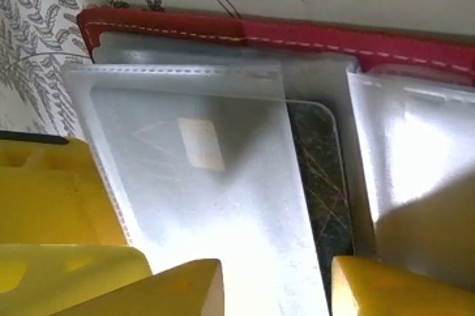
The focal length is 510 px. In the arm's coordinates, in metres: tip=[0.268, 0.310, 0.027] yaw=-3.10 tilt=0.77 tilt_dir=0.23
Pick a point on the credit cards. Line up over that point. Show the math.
Credit cards: at (199, 165)
Going straight down, the gripper lands at: (303, 260)
Error right in the picture ≈ -0.023 m
Error up in the picture ≈ 0.013 m
Picture right, in the arm's axes = (cos(yaw), sin(yaw)) = (cos(-3.10), sin(-3.10)) = (-0.999, -0.042)
Picture up, in the arm's axes = (-sin(yaw), cos(yaw)) = (0.042, -0.999)
Move = error right × picture right + error up × picture up = -0.023 × (-0.999, -0.042) + 0.013 × (0.042, -0.999) = (0.024, -0.012) m
Goal = tip + move = (0.268, 0.310) + (0.024, -0.012) = (0.292, 0.298) m
Length of the move = √(0.024² + (-0.012)²) = 0.027 m
Lined up before moving (within 0.02 m)? 0.027 ≥ 0.02, so no
